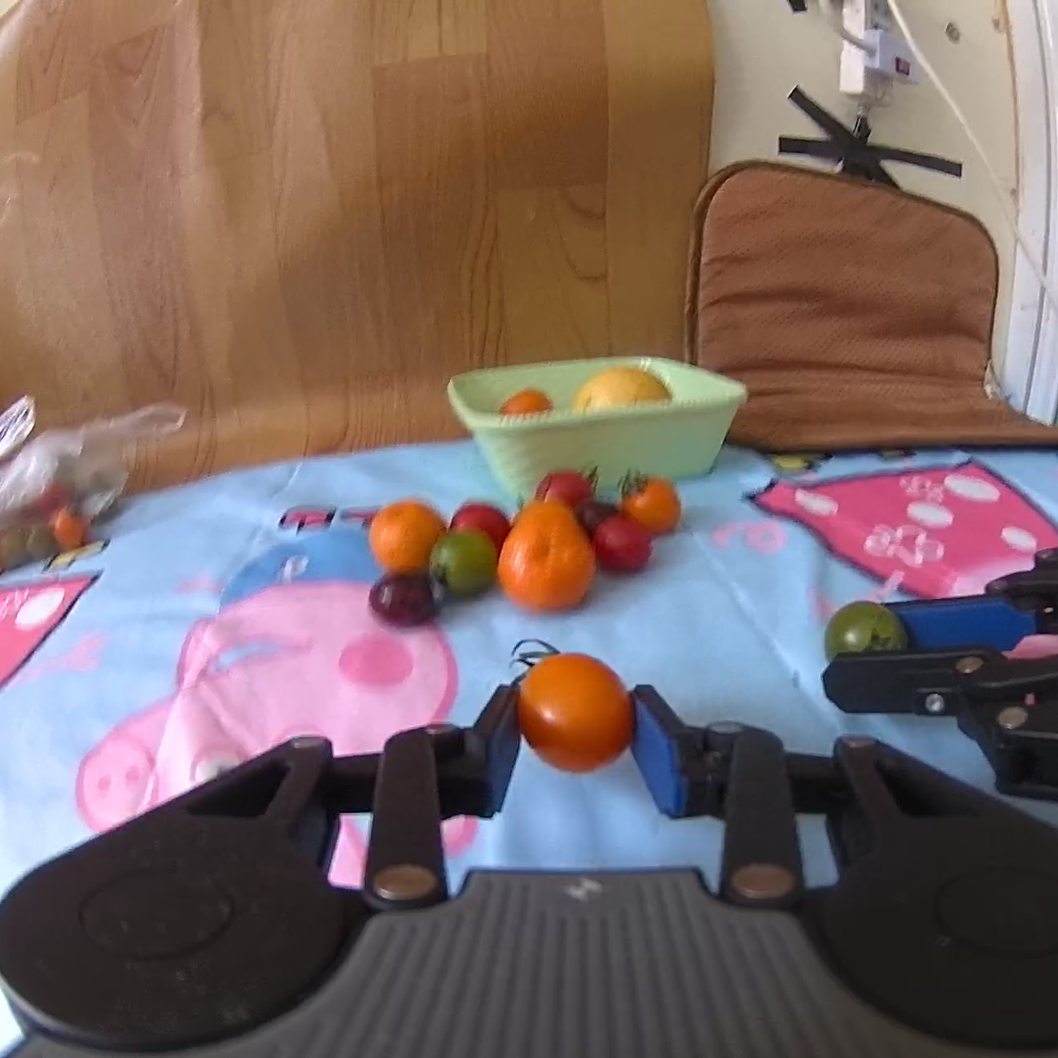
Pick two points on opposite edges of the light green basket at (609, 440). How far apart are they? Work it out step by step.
Actual size ~ 15.6 cm
Edge pixels: (474, 440), (736, 411)
Apparent size = sqrt((736 - 474)**2 + (440 - 411)**2) = 264 px
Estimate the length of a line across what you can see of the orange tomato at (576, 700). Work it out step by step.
Actual size ~ 3.0 cm
Edge pixels: (576, 653), (576, 772)
Apparent size = 772 - 653 = 119 px
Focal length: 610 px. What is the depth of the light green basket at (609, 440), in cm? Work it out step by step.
Distance = focal length * actual size / apparent size = 610 * 15.6 / 264 = 36.0 cm
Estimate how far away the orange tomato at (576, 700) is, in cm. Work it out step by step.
Distance = focal length * actual size / apparent size = 610 * 3.0 / 119 = 15.4 cm
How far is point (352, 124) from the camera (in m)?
0.35
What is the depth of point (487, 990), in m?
0.04
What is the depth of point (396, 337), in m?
0.47
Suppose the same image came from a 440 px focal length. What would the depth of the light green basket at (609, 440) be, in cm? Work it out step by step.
Distance = focal length * actual size / apparent size = 440 * 15.6 / 264 = 26.0 cm
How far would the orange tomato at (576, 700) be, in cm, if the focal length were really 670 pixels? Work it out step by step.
Distance = focal length * actual size / apparent size = 670 * 3.0 / 119 = 16.9 cm
